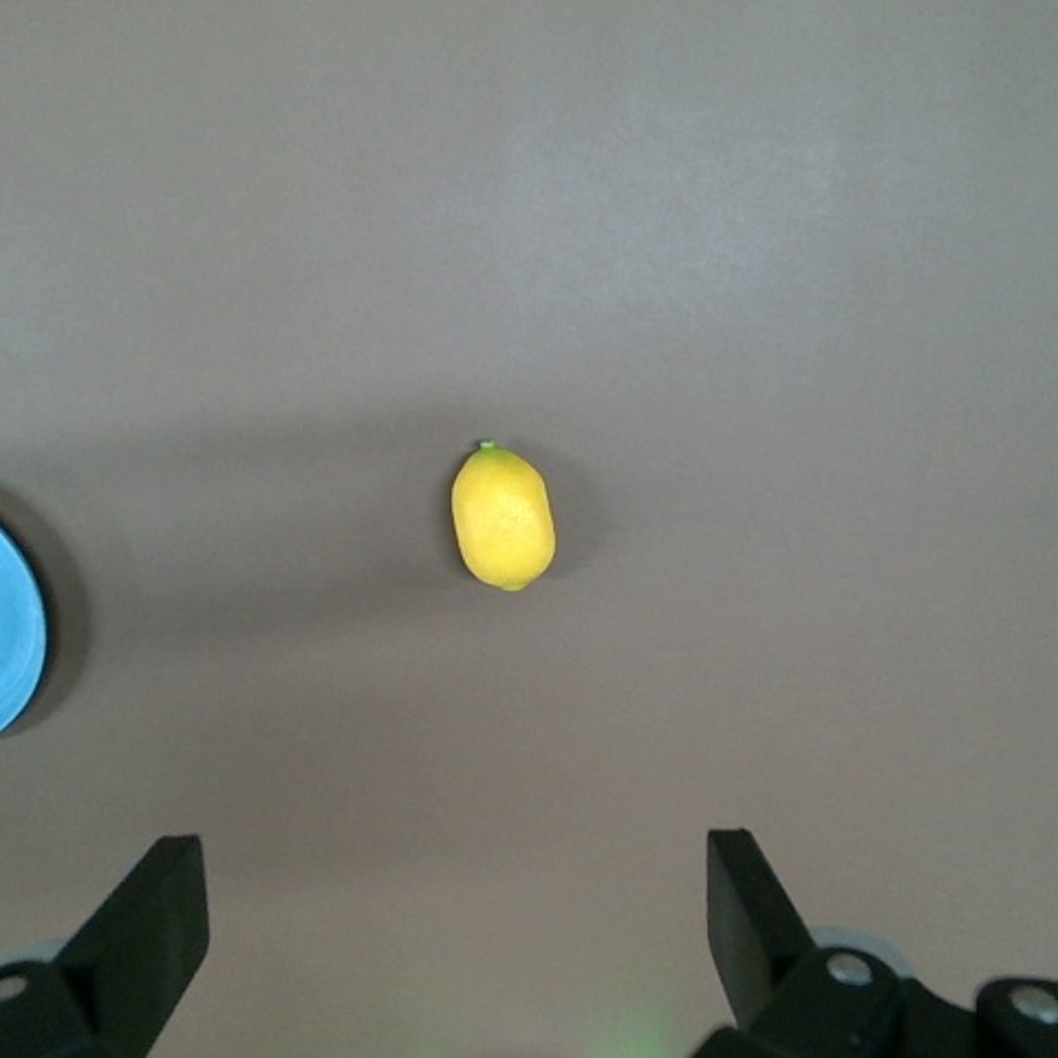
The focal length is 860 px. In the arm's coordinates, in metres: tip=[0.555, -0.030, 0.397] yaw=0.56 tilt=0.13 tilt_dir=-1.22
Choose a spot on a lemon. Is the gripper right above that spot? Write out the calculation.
Lemon: pixel (501, 512)
Going straight down, the gripper lands at: (505, 494)
Offset right in the image ~ -0.003 m
Offset up in the image ~ -0.011 m
Image right, in the arm's axes = (cos(yaw), sin(yaw)) = (cos(0.56), sin(0.56)) = (0.847, 0.531)
Image up, in the arm's axes = (-sin(yaw), cos(yaw)) = (-0.531, 0.847)
Move = offset right * image right + offset up * image up = -0.003 * (0.847, 0.531) + (-0.011) * (-0.531, 0.847) = (0.003, -0.011) m
New position = tip + move = (0.555, -0.030) + (0.003, -0.011) = (0.558, -0.041) m
Distance to move = sqrt(0.003**2 + (-0.011)**2) = 0.011 m
Lined up (within 0.02 m)? 0.011 < 0.02, so yes
